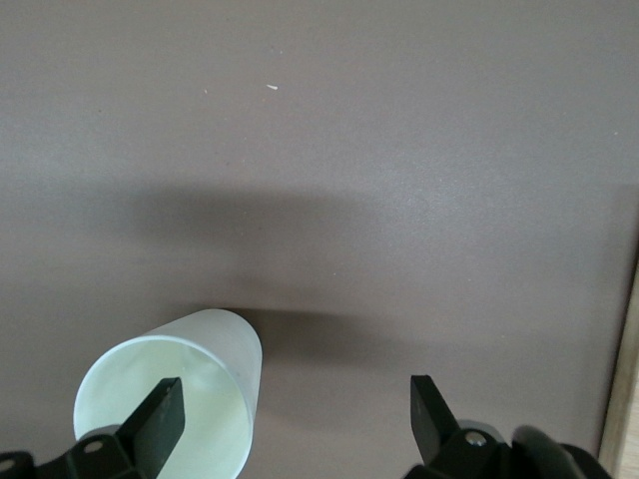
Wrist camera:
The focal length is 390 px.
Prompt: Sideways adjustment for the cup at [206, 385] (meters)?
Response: 0.061 m to the left

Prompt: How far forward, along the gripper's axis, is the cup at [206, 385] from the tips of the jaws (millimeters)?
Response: 73 mm

